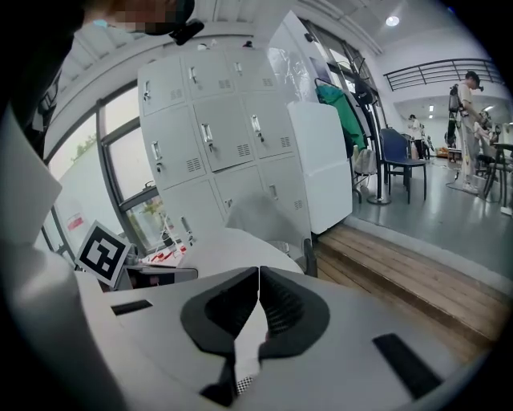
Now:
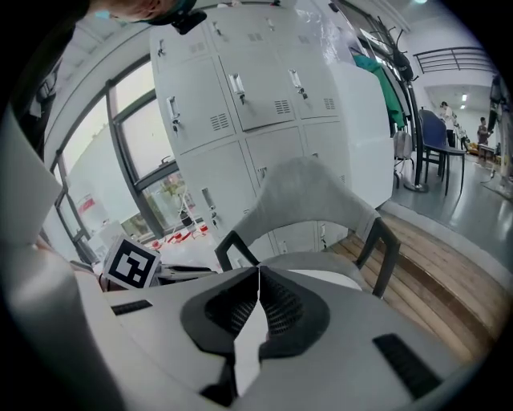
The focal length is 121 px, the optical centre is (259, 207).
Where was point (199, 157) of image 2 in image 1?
[178, 192]
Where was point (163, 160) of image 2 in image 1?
[147, 185]
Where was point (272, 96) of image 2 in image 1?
[236, 142]
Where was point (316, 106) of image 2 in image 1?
[272, 146]
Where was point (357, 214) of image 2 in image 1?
[295, 237]
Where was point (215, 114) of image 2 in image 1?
[189, 158]
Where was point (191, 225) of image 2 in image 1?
[172, 246]
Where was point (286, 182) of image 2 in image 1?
[245, 212]
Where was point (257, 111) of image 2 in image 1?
[222, 157]
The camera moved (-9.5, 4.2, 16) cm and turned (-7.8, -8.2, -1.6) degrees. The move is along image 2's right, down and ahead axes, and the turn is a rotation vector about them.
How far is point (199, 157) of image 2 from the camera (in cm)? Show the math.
In image 1: (178, 192)
Lens distortion: too large to triangulate
Depth ≈ 48.0 cm
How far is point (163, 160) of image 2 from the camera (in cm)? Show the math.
In image 1: (147, 185)
Lens distortion: too large to triangulate
Depth ≈ 102.3 cm
